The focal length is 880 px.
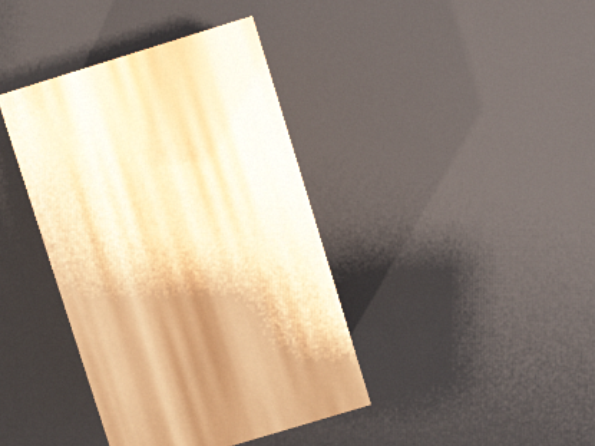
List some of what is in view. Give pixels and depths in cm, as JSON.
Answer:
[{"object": "block", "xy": [185, 247], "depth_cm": 16.9}]

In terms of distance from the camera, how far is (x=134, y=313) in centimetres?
17.0

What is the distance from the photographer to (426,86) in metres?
0.220

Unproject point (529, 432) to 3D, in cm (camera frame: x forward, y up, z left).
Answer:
(23.0, -5.3, -5.9)

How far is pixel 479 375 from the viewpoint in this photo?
0.749 feet

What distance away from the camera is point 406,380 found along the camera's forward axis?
0.228 m

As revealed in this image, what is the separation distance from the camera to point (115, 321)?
170 millimetres

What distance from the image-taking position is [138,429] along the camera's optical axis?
172 mm

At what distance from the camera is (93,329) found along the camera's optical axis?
0.170 m

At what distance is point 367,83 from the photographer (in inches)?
8.66
